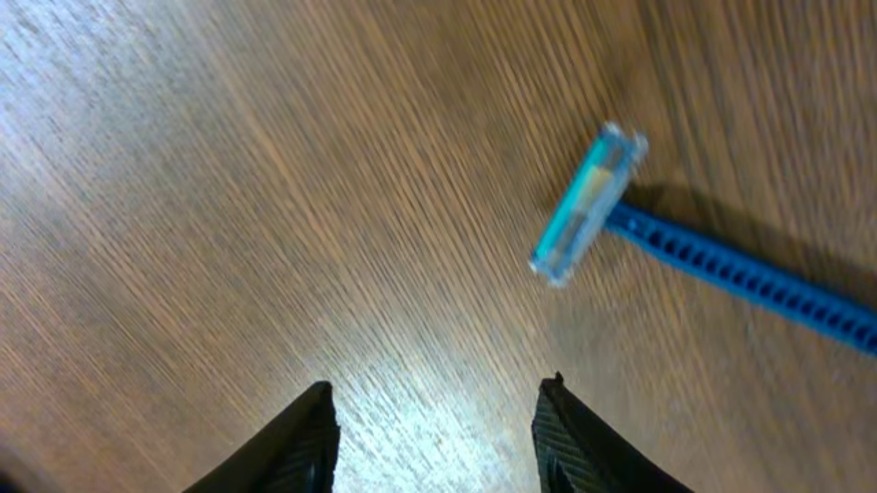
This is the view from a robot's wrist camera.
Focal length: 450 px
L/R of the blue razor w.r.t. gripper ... right
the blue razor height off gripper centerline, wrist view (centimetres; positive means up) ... 3.1
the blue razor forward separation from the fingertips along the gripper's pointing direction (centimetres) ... 3.5
